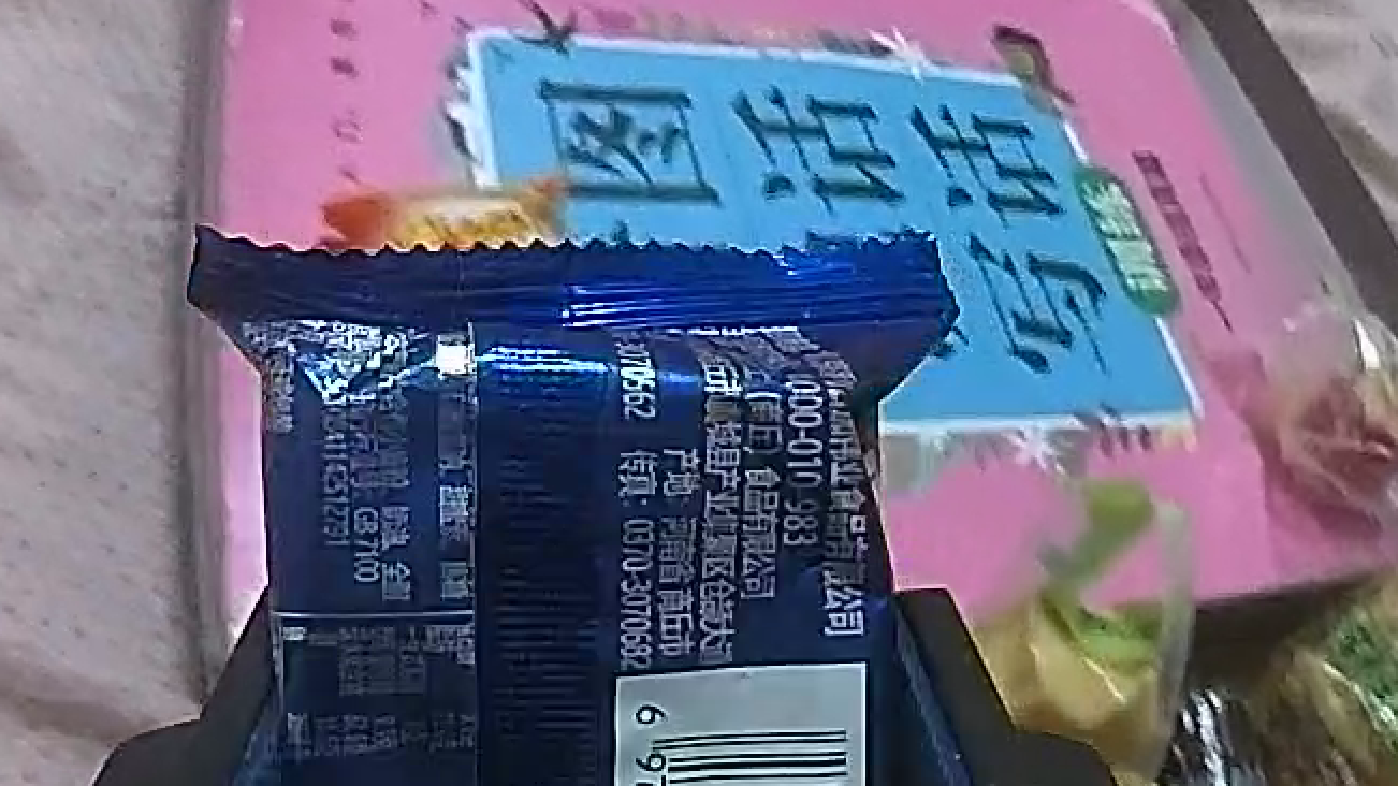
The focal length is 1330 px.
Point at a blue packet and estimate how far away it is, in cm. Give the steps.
Position in the image: (580, 593)
Opposite edges: (268, 604), (891, 606)
Apparent span = √((891 - 268)² + (606 - 604)²) = 623 px
Real span ≈ 5.0 cm
Depth = focal length · real span / apparent span = 1330 · 5.0 / 623 = 10.7 cm
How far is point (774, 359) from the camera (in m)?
0.108
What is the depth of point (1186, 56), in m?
0.388
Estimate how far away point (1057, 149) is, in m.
0.348
